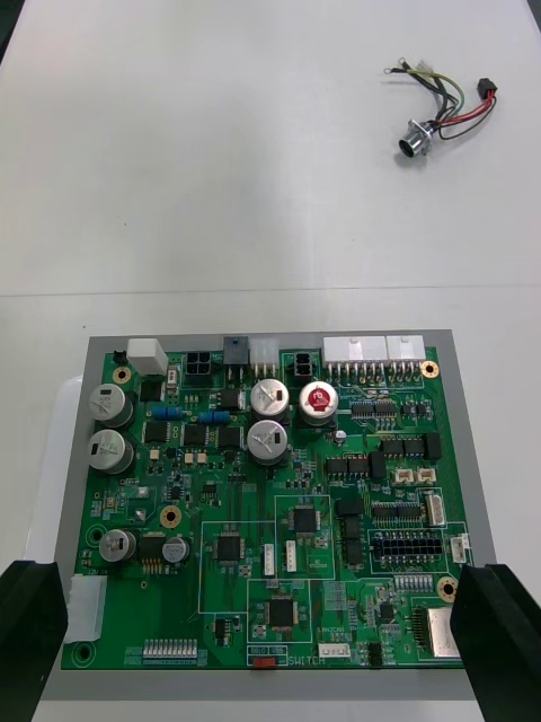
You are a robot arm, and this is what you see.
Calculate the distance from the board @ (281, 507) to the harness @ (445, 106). Roughly 53.0 centimetres.
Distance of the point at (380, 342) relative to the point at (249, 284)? Roughly 22.0 centimetres.
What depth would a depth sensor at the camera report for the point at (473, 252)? Roughly 43.0 centimetres.
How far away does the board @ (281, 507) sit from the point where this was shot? Roughly 20.1 centimetres.
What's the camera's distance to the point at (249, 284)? Roughly 42.0 centimetres.
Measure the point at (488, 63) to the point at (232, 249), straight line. Roughly 43.3 centimetres.
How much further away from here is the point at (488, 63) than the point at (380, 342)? Roughly 33.7 centimetres.
